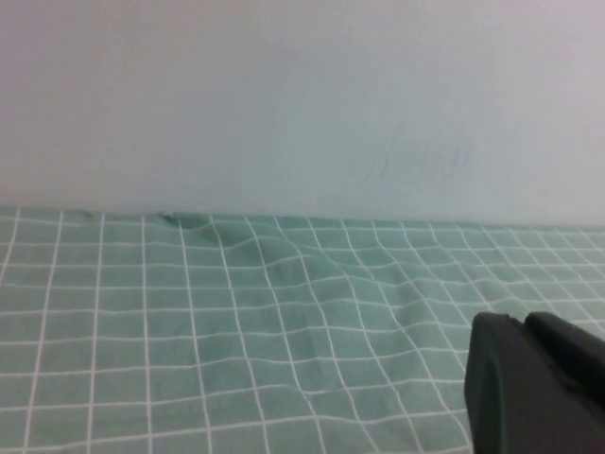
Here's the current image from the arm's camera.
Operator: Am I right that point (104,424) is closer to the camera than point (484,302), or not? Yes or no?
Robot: yes
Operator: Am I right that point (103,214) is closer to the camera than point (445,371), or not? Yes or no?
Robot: no
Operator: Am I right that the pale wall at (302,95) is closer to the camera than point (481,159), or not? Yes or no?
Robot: yes
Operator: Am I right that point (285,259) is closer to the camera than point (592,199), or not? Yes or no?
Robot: yes
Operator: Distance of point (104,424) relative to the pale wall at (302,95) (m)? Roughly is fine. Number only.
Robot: 0.42
